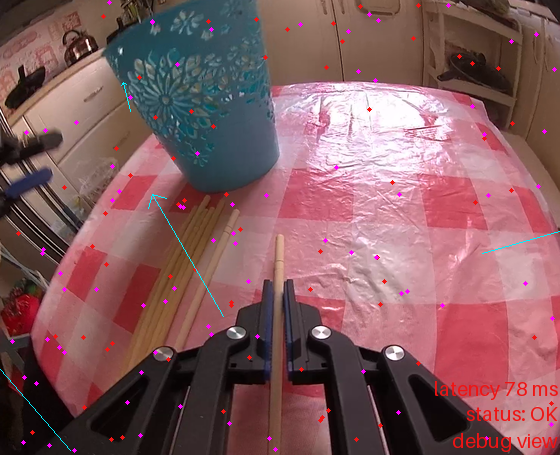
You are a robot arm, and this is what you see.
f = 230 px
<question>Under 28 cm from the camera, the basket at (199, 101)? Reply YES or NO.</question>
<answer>YES</answer>
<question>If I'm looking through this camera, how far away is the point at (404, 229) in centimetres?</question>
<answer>14.4 cm</answer>
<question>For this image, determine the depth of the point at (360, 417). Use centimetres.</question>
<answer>4.1 cm</answer>
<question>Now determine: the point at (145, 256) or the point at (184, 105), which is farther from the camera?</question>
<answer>the point at (145, 256)</answer>
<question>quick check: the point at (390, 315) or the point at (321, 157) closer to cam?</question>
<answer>the point at (390, 315)</answer>
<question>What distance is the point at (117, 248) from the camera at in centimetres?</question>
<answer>19.1 cm</answer>
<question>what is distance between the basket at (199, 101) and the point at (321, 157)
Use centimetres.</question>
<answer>12.0 cm</answer>
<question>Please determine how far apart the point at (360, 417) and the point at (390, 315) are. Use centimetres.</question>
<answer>8.2 cm</answer>
